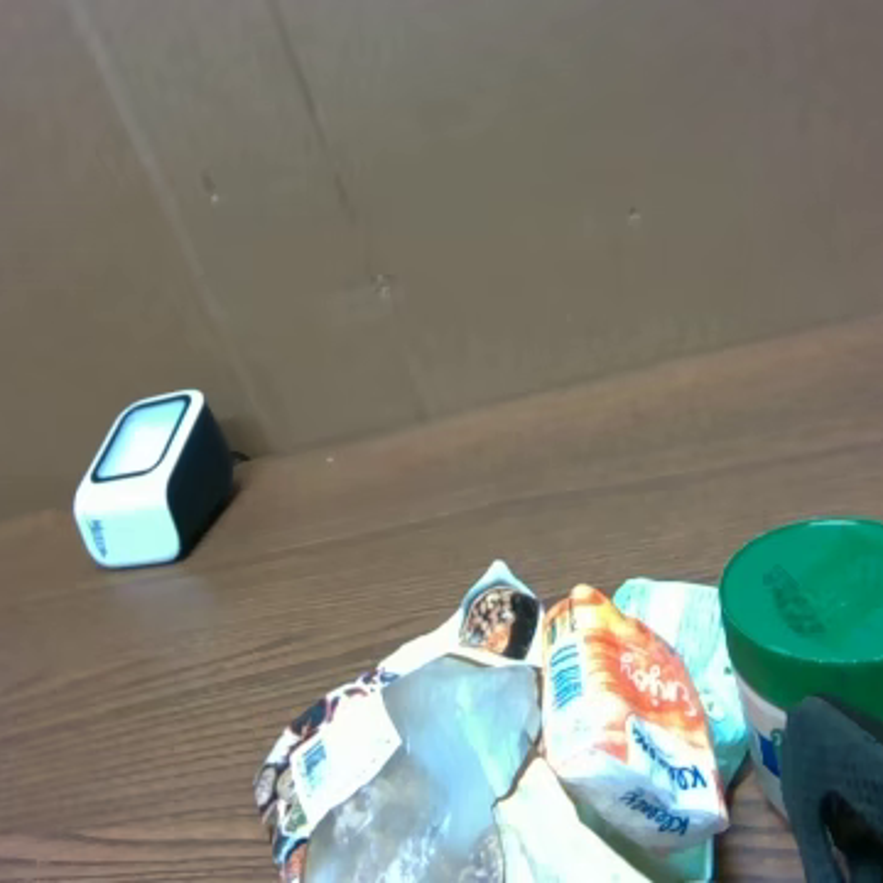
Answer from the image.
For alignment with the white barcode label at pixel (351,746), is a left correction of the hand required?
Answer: yep
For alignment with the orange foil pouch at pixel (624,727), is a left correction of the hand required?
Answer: nope
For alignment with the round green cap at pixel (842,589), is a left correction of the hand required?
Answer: nope
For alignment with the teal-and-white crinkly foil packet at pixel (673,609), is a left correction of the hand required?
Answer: nope
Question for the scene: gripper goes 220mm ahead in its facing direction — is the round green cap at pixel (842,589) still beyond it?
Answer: nope
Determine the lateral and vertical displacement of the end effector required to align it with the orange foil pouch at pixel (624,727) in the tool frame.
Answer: right 67mm, down 111mm
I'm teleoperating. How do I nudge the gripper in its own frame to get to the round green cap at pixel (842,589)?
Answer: right 128mm, down 65mm, forward 121mm
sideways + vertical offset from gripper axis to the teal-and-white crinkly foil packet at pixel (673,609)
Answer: right 106mm, down 122mm
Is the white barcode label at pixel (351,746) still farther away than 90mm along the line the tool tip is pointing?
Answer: yep
